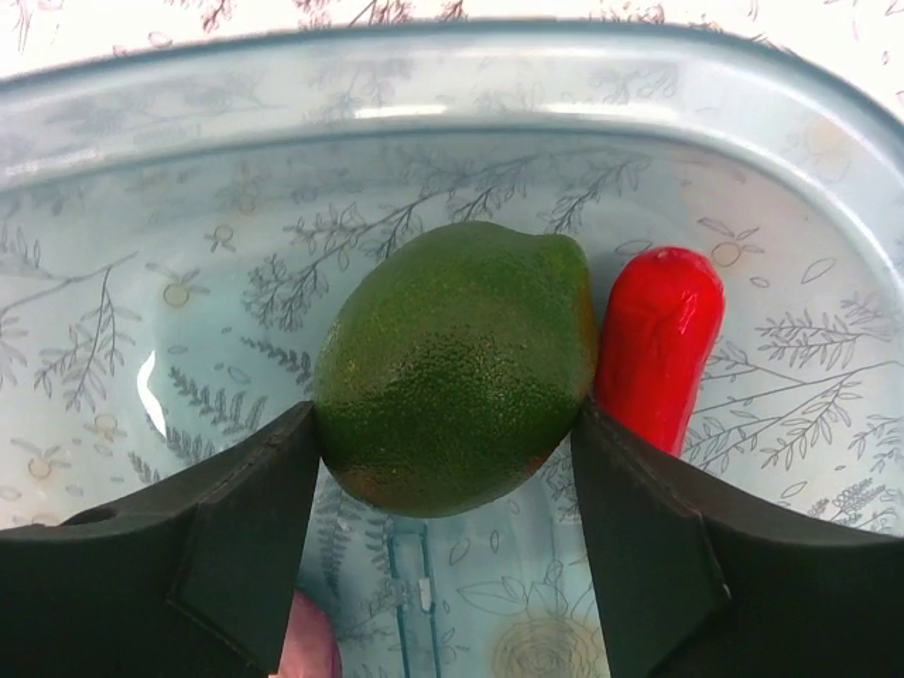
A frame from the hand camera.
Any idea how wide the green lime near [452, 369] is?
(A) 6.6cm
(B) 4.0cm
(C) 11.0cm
(A) 6.6cm

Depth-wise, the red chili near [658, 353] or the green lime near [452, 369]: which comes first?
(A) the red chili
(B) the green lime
(B) the green lime

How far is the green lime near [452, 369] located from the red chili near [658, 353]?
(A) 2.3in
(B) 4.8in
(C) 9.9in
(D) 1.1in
(A) 2.3in

